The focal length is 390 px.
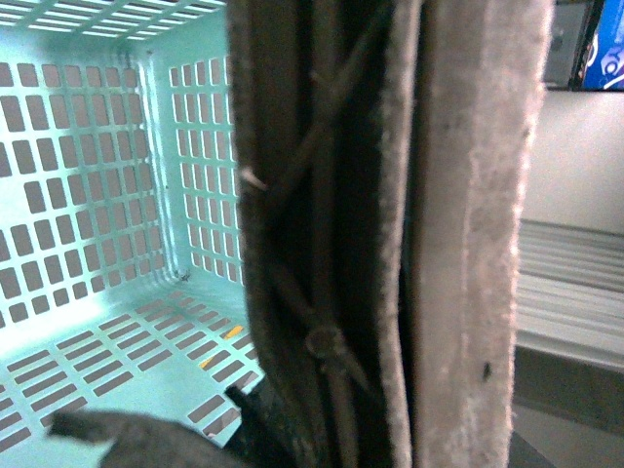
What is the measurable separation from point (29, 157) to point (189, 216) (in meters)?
0.120

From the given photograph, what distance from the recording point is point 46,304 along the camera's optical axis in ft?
0.943

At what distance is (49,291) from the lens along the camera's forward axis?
0.287 meters

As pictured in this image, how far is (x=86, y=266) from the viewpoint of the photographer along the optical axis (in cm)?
30.2

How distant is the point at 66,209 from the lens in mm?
282

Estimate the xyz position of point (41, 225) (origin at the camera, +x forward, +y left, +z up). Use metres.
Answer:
(0.273, 0.191, 0.010)

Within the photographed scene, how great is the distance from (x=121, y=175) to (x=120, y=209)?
27mm

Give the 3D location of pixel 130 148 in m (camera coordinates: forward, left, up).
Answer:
(0.305, 0.143, 0.072)

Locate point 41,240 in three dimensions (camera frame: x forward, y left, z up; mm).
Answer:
(275, 193, -1)

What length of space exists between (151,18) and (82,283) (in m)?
0.200

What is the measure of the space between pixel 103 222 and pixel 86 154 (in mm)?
54

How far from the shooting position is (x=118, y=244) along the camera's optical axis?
317 mm

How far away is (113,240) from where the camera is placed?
313 millimetres

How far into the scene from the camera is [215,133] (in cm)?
29.3

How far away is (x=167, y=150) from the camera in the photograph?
320 mm

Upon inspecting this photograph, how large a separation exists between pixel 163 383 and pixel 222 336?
0.193 ft

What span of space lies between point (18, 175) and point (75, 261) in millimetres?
72

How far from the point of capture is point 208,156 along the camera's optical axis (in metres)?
0.305
